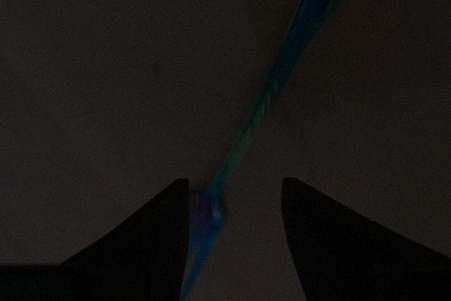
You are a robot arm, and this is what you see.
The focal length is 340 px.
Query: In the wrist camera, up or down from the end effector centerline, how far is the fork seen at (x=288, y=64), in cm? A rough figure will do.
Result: The up/down move of the end effector in its own frame that lines it up with the fork seen at (x=288, y=64) is 4 cm up.
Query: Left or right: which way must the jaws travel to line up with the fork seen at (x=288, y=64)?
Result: With respect to the fingers, the fork seen at (x=288, y=64) is located on the right.
